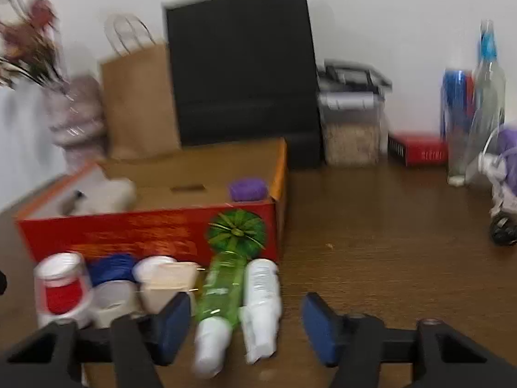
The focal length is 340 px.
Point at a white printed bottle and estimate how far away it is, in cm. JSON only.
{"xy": [260, 313], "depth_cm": 24.3}
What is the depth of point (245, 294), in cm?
26.9
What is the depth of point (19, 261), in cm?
41.2
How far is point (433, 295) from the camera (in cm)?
26.0
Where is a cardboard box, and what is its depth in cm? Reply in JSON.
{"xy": [183, 196], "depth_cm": 53.3}
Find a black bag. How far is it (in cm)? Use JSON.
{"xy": [242, 59], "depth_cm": 51.9}
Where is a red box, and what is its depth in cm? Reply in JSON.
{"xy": [409, 147], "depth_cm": 51.8}
